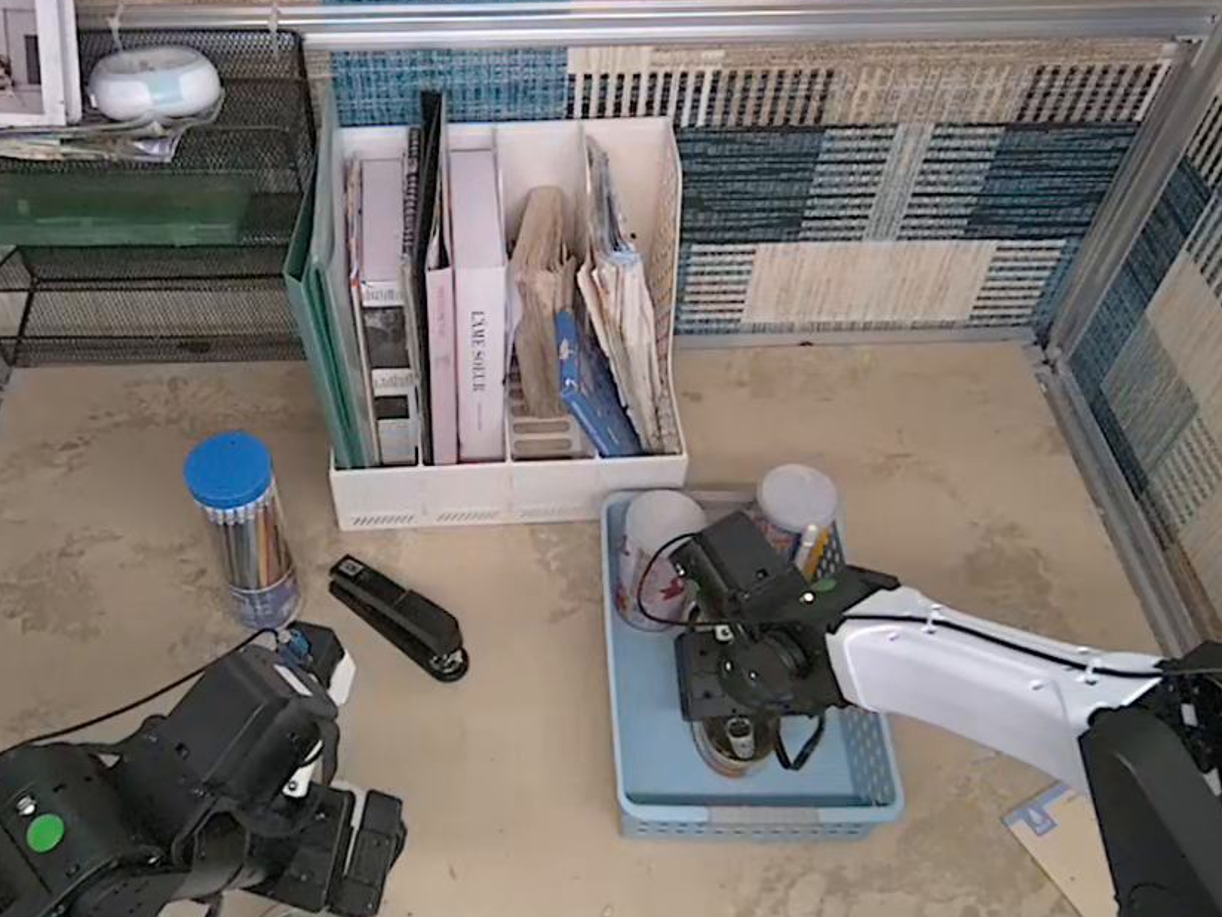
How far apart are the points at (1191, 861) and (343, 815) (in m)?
0.397
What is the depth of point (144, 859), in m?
0.466
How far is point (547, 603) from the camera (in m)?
1.030
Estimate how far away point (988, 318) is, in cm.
126.0
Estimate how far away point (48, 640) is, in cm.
101.5
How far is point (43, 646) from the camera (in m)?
1.008
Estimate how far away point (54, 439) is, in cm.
116.1
